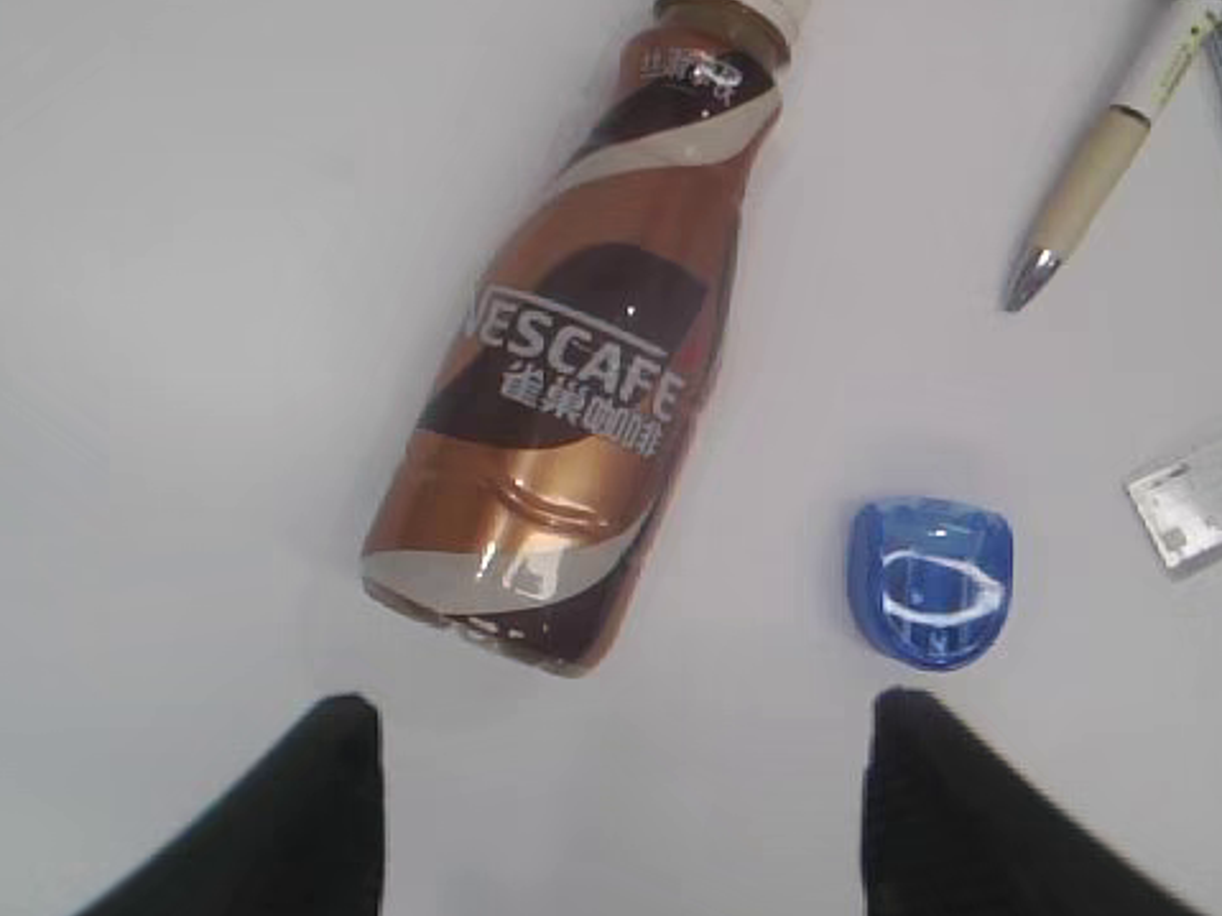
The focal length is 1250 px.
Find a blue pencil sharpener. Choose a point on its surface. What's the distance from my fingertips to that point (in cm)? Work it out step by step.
Where the fingertips would meet: at (624, 783), depth ≈ 12.0 cm
Blue pencil sharpener: at (932, 560), depth ≈ 29.6 cm
Ahead = object depth - fingertip depth = 29.6 - 12.0 = 17.6 cm
Right of the fingertips ≈ 7.6 cm
Down from the fingertips ≈ -0.6 cm
Distance = √(ahead² + right² + down²) = √(17.6² + 7.6² + (-0.6)²) = 19.2 cm
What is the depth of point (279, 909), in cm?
8.8
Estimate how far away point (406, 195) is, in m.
0.303
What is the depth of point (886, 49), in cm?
31.8
